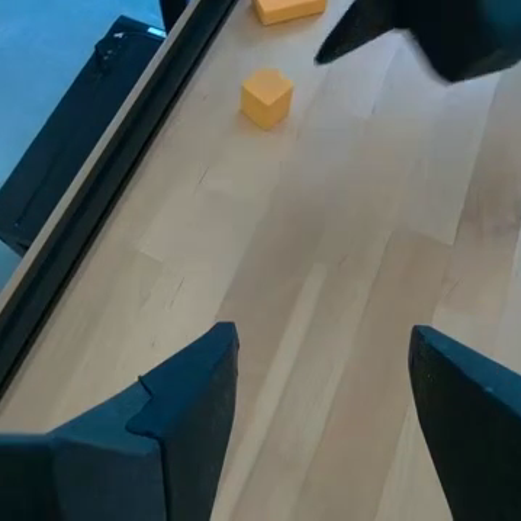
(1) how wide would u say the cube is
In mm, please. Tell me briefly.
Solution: Somewhere near 38mm.
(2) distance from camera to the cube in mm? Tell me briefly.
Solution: I'd estimate 361mm.
